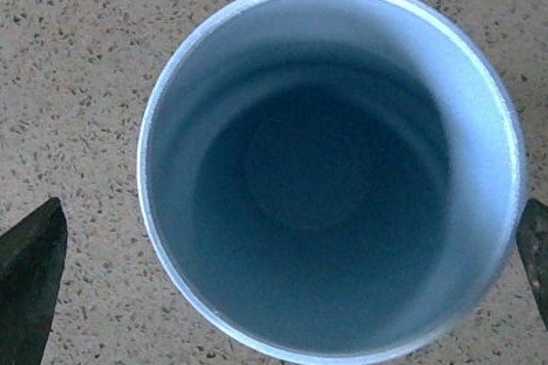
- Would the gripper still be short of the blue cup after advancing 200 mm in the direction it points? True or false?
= false
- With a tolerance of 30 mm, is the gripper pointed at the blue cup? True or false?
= false
